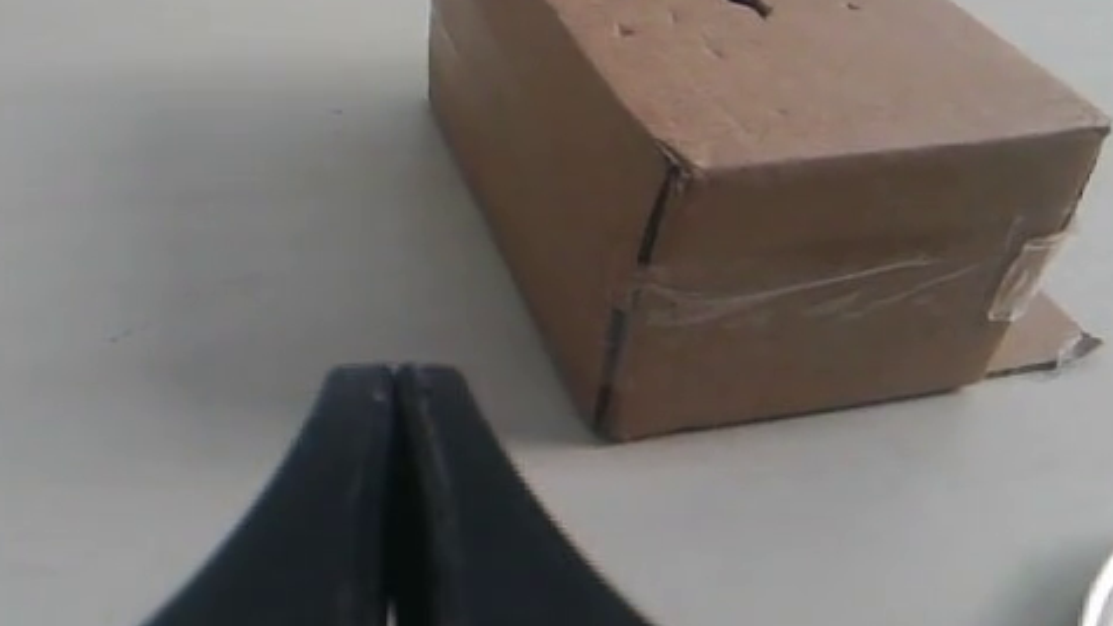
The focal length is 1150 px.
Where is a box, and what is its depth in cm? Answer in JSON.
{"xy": [748, 134], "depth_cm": 29.4}
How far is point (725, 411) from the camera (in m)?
0.344
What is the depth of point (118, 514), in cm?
31.2
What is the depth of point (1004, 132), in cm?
30.5
